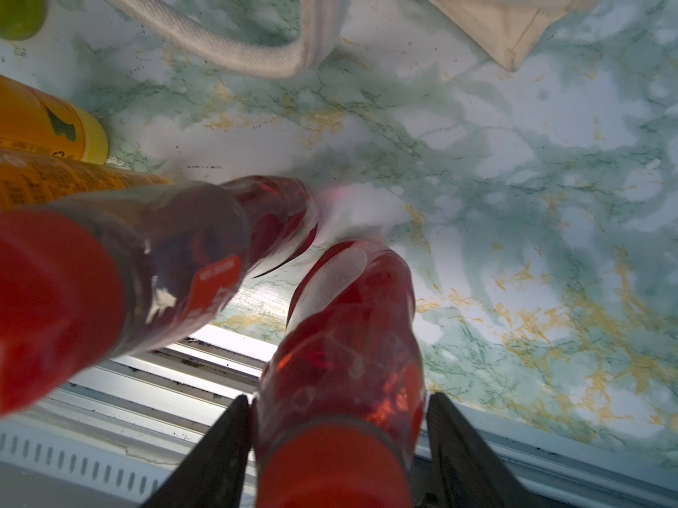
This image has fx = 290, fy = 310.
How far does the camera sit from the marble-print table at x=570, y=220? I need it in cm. 23.9
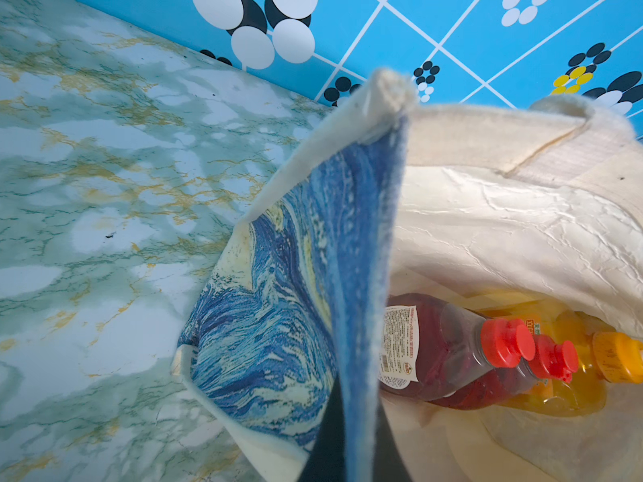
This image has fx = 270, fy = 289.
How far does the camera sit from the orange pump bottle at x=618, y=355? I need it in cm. 19.9
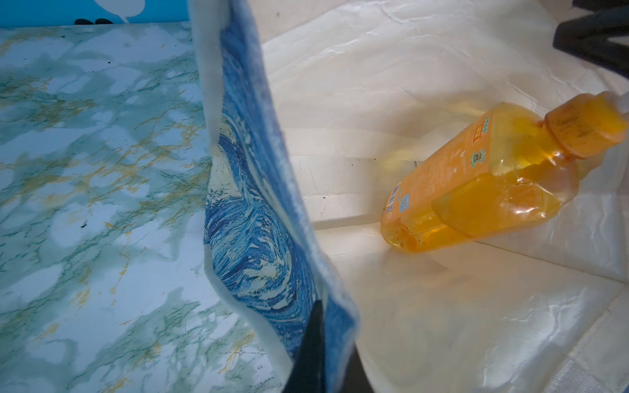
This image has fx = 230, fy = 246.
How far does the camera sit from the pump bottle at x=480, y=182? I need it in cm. 16.6
